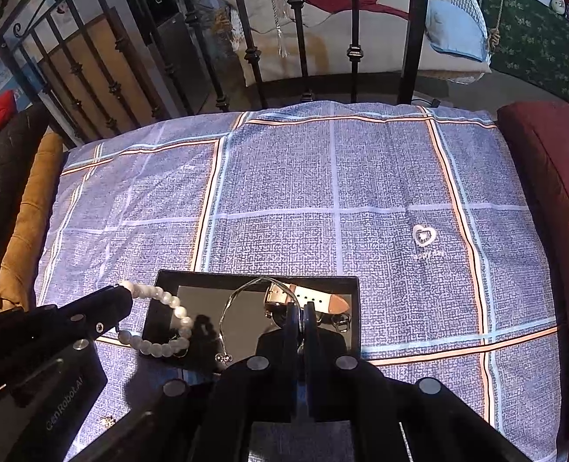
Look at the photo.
Depth of the surface at (350, 337) from the viewer? [centimetres] Format: JSON
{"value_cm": 23.5}

Please estimate how far the surface at (497, 123) lies from the surface at (350, 337). [centimetres] Format: JSON
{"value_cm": 41.5}

From where this photo was taken, how far away is the surface at (220, 294)? [centimetres] Format: JSON
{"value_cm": 27.9}

Is the distance from the camera to the surface at (217, 307) greater than the distance to the surface at (497, 123)? Format: JSON
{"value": false}

Which is nearest the camera out of the surface at (117, 356) and the surface at (167, 245)? Format: JSON
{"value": "surface at (117, 356)"}

Guess how far the surface at (406, 297) is from the lens. [centimetres] Format: JSON
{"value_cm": 24.2}

